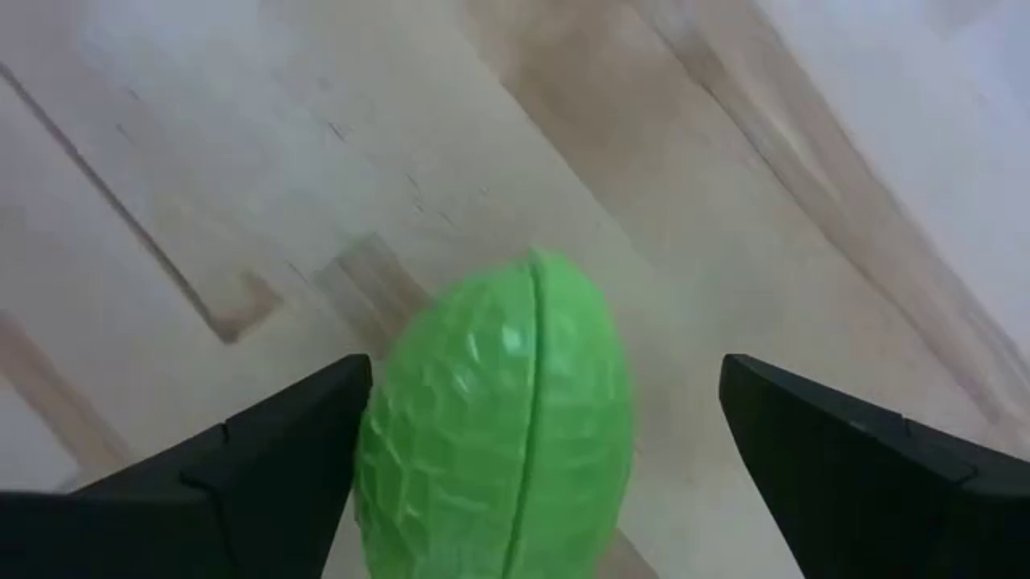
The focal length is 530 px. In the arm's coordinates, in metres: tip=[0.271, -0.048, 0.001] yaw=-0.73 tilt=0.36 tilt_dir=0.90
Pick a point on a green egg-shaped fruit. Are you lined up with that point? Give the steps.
Green egg-shaped fruit: at (494, 452)
Spot straight below the gripper: (563, 375)
Gap right in the picture ≈ -0.012 m
Gap up in the picture ≈ -0.006 m
Picture right, in the arm's axes = (cos(yaw), sin(yaw)) = (cos(-0.73), sin(-0.73)) = (0.745, -0.667)
Picture up, in the arm's axes = (-sin(yaw), cos(yaw)) = (0.667, 0.745)
Move = gap right * picture right + gap up * picture up = -0.012 * (0.745, -0.667) + (-0.006) * (0.667, 0.745) = (-0.013, 0.004) m
New position = tip + move = (0.271, -0.048) + (-0.013, 0.004) = (0.258, -0.044) m
Distance to move = sqrt((-0.013)^2 + 0.004^2) = 0.014 m
Lined up (within 0.02 m)? 0.014 < 0.02, so yes
